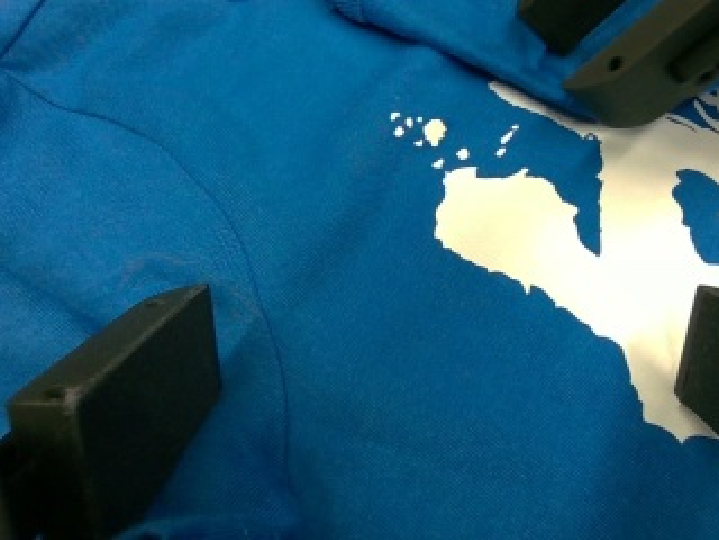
Say the depth of the surface at 643,237.
[A] 7 centimeters [B] 11 centimeters
Answer:
B
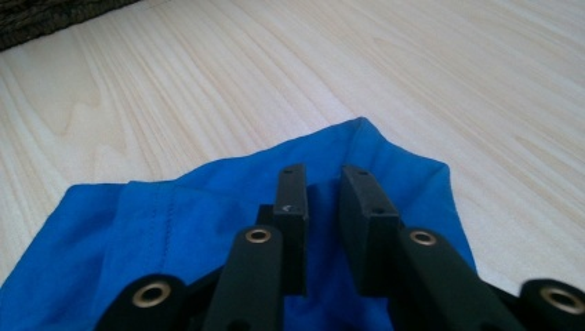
Say the depth of the surface at 117,31.
[A] 10 centimeters [B] 83 centimeters [C] 20 centimeters [D] 41 centimeters
Answer:
C
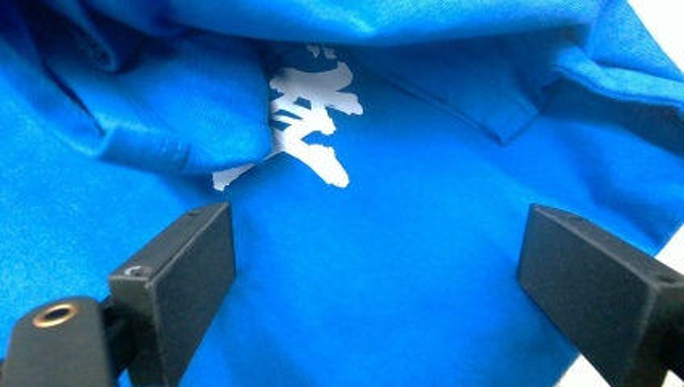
Say the depth of the surface at 241,274.
[A] 12 centimeters [B] 9 centimeters
Answer:
B
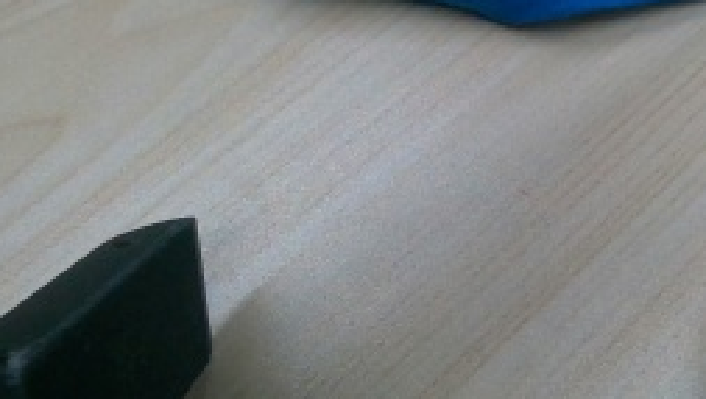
Say the depth of the surface at 305,29.
[A] 30 centimeters [B] 20 centimeters [C] 13 centimeters [D] 45 centimeters
Answer:
C
